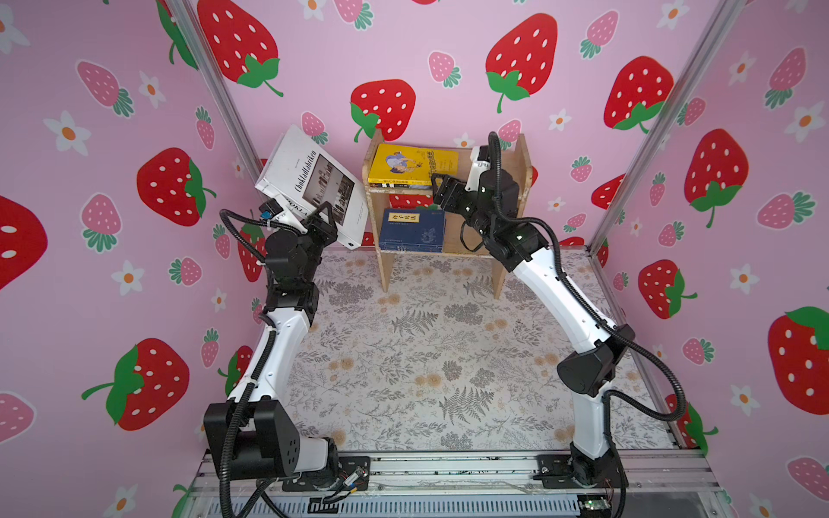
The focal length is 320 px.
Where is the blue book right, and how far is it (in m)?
(401, 230), 0.931 m
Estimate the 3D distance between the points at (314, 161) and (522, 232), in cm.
49.7
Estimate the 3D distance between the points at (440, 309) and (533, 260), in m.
0.56
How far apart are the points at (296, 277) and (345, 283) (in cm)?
56.5
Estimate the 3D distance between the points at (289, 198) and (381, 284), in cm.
48.8
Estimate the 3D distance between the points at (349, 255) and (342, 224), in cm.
49.3
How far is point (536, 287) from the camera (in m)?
0.55
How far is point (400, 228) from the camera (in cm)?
93.3
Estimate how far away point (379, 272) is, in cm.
101.9
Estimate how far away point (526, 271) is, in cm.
54.0
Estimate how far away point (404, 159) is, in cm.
80.1
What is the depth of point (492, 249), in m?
0.56
